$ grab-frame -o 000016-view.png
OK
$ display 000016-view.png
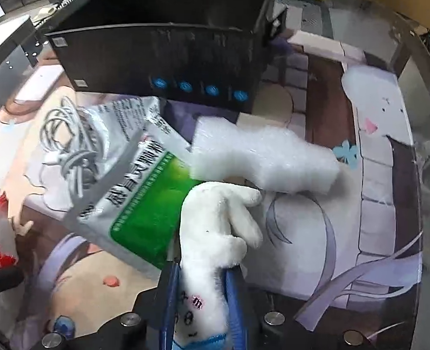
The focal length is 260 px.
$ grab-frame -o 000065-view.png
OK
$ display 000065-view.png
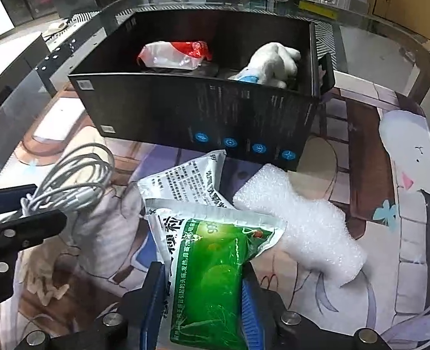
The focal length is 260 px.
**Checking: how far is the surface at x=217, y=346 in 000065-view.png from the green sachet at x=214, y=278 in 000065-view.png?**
I get 30 mm.

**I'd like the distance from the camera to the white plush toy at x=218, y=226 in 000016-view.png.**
118 mm, roughly.

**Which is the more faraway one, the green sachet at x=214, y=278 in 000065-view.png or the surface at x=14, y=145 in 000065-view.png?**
The surface at x=14, y=145 in 000065-view.png is the more distant one.

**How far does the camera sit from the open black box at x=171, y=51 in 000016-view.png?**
I'd say 165 mm.

